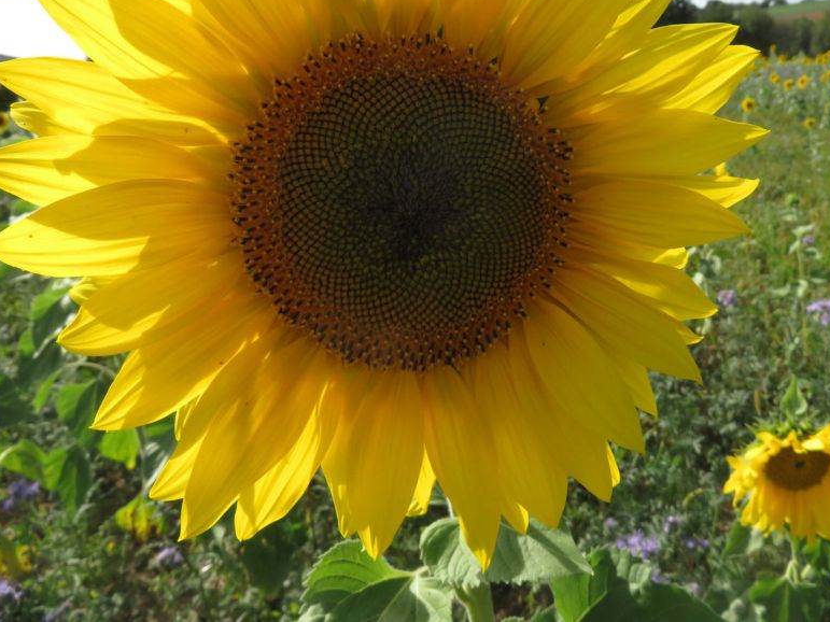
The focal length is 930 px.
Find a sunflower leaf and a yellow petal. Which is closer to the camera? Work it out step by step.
Sunflower leaf: at (505, 560), depth ≈ 32.6 cm
Yellow petal: at (99, 101), depth ≈ 29.1 cm
Depths: 29.1 < 32.6
Closer to the camera: yellow petal
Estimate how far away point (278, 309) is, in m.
0.334
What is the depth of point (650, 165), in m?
0.307
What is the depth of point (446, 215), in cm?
32.3
